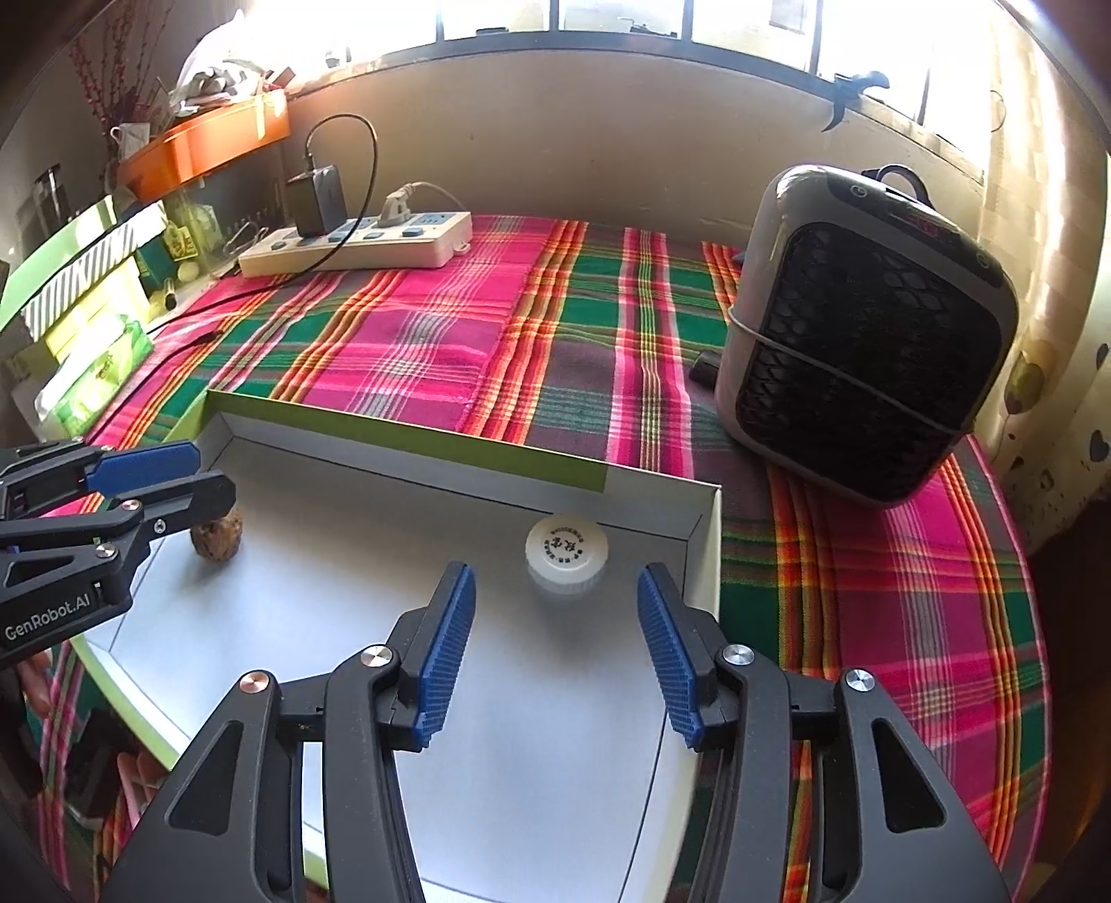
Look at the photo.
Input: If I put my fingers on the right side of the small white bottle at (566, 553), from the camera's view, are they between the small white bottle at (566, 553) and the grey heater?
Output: yes
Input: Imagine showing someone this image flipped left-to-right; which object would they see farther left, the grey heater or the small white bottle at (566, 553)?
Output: the grey heater
